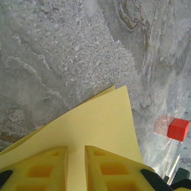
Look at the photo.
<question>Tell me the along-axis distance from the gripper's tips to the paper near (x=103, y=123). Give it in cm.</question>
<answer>~2.9 cm</answer>
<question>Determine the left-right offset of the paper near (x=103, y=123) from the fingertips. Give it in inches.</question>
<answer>Right by 0.8 in</answer>
